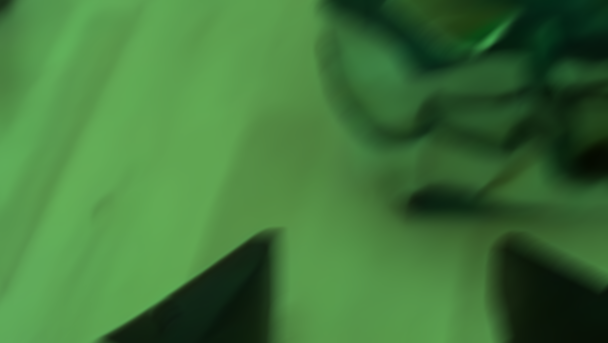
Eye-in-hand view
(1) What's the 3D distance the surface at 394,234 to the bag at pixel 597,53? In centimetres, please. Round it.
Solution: 15
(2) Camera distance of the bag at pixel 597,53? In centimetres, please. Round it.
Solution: 18
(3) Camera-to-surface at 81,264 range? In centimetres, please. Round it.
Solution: 31
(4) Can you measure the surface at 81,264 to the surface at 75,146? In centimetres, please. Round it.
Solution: 7
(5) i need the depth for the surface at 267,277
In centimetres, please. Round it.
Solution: 9
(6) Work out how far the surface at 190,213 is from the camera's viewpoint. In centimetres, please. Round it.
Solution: 32
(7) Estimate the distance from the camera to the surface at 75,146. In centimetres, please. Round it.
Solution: 34
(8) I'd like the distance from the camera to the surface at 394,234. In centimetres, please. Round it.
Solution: 30
